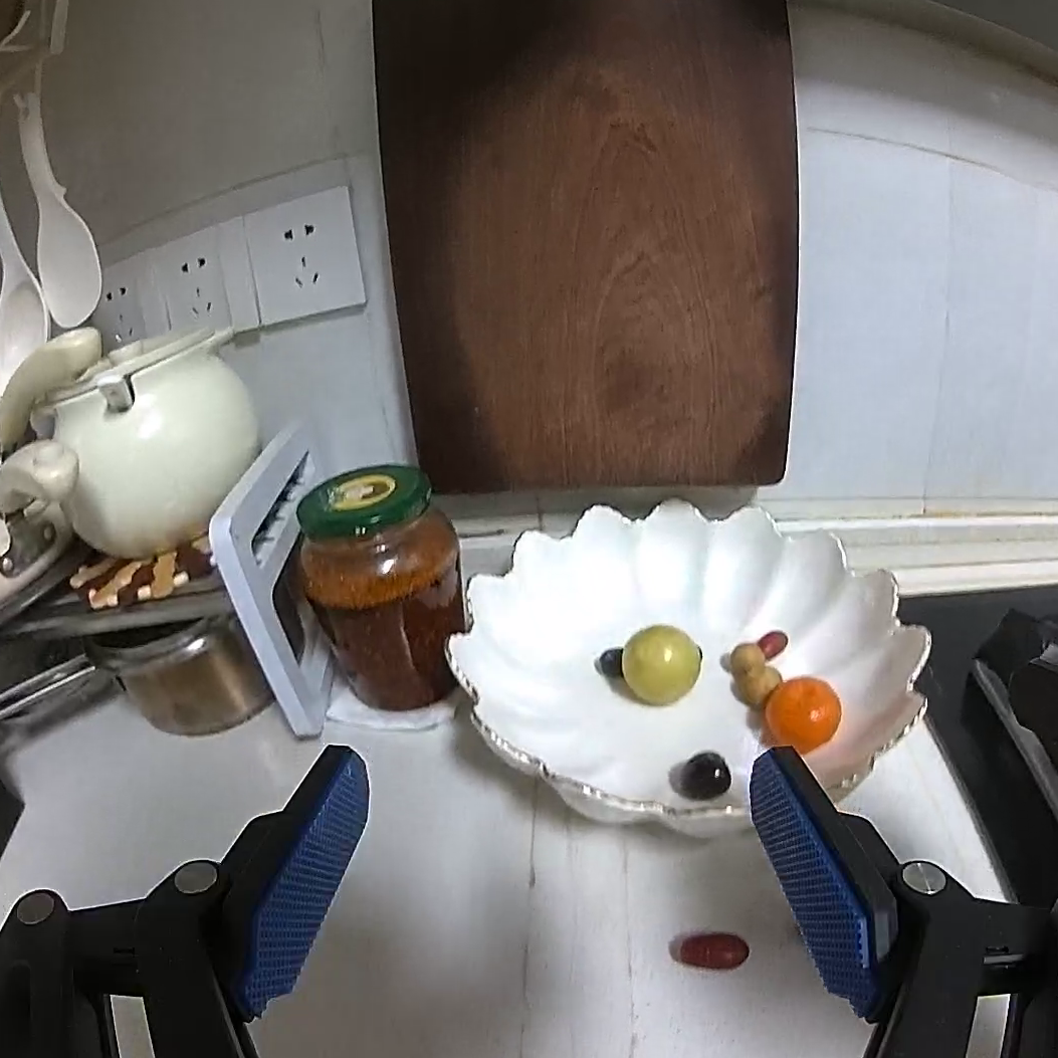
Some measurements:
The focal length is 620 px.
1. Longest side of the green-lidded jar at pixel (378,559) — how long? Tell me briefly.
About 15.8 cm, I think.
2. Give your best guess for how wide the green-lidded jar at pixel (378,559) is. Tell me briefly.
Around 9.8 cm across.
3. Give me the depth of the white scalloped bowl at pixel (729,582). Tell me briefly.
Maybe 46.0 cm.
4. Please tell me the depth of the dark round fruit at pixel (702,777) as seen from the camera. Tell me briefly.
Its depth is about 30.9 cm.
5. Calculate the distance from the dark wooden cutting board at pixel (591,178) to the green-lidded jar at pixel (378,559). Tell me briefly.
It comes to 26.9 cm.
